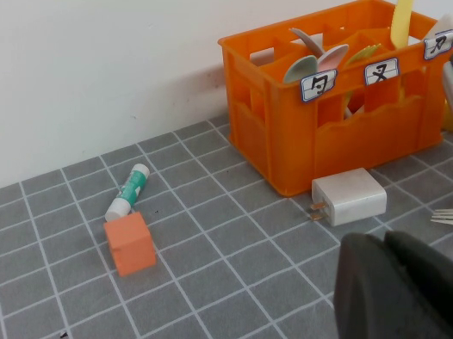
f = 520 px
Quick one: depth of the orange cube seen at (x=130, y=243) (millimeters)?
Approx. 459 millimeters.
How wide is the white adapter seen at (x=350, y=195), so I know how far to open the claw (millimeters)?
Approx. 66 millimeters.
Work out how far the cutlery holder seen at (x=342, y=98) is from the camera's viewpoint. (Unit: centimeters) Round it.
Approx. 51 centimeters.
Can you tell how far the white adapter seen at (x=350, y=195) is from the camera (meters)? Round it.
Approx. 0.49 meters.
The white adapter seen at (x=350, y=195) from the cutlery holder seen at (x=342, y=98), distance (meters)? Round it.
Approx. 0.10 meters.
